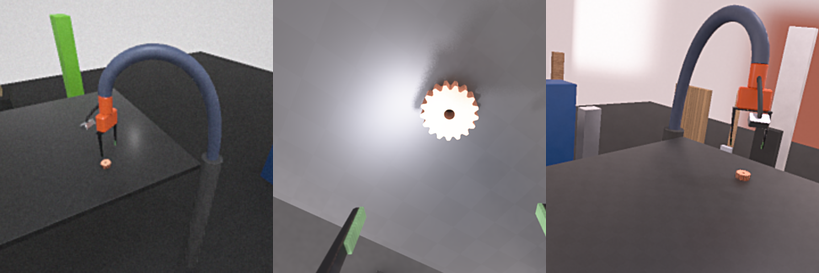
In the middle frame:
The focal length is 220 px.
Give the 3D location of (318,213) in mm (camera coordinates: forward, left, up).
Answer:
(270, 98, -85)

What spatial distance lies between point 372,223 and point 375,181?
61mm

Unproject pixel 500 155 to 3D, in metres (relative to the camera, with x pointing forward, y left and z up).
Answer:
(0.198, -0.085, -0.018)

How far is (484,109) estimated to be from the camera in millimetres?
182

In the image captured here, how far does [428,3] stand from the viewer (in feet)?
0.51

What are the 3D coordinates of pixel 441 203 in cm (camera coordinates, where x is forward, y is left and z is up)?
(23.5, -3.5, -7.2)

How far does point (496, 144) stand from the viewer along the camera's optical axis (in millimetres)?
193

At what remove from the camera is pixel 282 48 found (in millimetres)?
191

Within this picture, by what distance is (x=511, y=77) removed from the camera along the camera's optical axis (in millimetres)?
166

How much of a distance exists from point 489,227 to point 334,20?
24.4cm

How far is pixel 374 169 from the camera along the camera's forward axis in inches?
9.04

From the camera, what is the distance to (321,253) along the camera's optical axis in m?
1.79

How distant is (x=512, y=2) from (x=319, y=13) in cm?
13.7

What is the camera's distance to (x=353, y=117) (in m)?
0.21

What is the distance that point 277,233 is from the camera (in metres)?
1.75
